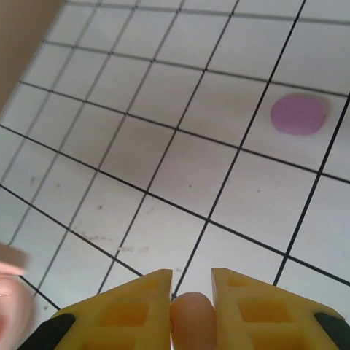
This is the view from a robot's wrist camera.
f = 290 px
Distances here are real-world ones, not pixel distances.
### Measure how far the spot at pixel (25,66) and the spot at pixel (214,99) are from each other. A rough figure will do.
18 in

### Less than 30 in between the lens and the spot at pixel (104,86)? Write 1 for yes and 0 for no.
1

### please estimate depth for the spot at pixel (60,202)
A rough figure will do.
18 in.

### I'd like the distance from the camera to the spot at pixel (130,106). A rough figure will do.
18 in, roughly.

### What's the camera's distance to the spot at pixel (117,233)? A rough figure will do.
Estimated at 16 in.

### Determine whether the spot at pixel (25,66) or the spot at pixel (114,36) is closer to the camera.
The spot at pixel (114,36) is in front.

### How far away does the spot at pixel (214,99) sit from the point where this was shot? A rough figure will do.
Close to 16 in.

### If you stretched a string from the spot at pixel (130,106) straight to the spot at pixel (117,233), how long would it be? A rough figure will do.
Roughly 8 in in a straight line.

